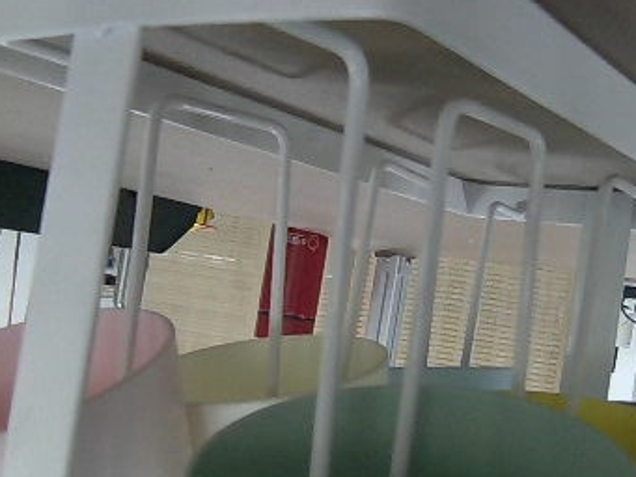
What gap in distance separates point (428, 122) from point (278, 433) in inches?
4.41

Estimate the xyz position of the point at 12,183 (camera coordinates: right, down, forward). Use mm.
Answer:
(-214, -38, 640)

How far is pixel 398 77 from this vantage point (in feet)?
0.686

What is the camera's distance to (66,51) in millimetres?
196

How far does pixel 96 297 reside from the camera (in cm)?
15.2

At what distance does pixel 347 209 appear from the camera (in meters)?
0.156

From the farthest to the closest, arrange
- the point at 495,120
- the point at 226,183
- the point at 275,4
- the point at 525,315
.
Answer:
the point at 226,183, the point at 525,315, the point at 495,120, the point at 275,4

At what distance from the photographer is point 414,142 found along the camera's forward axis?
291 millimetres

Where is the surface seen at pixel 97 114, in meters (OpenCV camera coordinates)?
(-0.038, -0.022, 0.158)

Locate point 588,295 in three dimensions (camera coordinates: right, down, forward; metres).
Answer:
(0.080, 0.017, 0.249)

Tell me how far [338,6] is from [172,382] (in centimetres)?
11.3

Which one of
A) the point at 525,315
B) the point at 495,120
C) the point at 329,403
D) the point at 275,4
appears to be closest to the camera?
the point at 275,4

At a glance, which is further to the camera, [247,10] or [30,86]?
[30,86]

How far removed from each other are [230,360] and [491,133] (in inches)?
4.19

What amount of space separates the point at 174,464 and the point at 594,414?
0.111m

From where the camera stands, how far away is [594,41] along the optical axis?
0.514 feet

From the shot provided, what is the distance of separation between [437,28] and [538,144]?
8.3 cm

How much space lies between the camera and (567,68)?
0.153 m

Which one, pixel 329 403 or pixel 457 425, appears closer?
pixel 329 403

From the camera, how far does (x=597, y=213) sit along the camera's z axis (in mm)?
250

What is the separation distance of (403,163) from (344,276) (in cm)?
17.5

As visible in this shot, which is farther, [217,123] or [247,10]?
[217,123]

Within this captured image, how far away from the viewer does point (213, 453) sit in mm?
173
